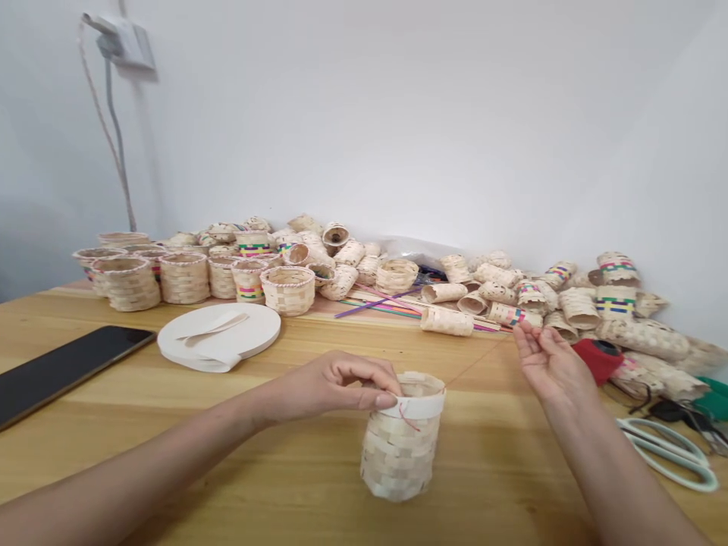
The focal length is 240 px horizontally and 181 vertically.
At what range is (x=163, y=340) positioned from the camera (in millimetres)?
364

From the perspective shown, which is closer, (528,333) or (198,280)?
(528,333)

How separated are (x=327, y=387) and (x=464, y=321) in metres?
0.34

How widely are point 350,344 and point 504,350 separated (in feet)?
0.97

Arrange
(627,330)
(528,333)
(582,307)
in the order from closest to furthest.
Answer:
(528,333) < (627,330) < (582,307)

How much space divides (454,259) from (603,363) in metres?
0.40

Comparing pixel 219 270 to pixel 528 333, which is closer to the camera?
pixel 528 333

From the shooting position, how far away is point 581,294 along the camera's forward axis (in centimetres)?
49.6

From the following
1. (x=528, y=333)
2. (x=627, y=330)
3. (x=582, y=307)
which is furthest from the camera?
(x=582, y=307)

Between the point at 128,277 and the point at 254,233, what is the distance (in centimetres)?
22.1

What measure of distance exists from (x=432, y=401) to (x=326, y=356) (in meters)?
0.10

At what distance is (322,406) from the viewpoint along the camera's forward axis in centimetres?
19.0

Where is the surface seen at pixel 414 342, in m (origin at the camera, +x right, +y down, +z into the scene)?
(0.096, 0.173, 0.439)

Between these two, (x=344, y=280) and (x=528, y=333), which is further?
(x=344, y=280)

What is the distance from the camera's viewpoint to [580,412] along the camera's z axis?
21.5 cm

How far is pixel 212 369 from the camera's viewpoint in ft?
1.12

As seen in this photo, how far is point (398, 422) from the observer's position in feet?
0.64

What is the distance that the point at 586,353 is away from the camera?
1.217ft

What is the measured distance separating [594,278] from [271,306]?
0.81 metres

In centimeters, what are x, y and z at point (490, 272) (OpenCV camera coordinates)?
(33.7, -0.2, 60.5)

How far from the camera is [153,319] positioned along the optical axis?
441mm

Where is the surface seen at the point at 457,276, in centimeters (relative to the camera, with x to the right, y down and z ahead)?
(25.7, 1.3, 63.3)

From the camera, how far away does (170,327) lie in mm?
386
